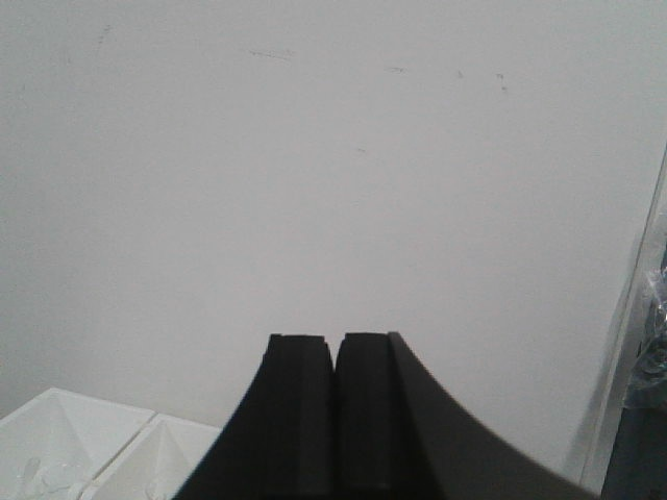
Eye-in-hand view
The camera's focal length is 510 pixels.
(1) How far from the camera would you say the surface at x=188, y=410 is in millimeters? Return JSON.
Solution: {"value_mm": 785}
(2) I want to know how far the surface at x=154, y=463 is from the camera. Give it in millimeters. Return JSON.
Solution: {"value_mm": 694}
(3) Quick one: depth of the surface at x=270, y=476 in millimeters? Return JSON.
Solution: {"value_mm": 69}
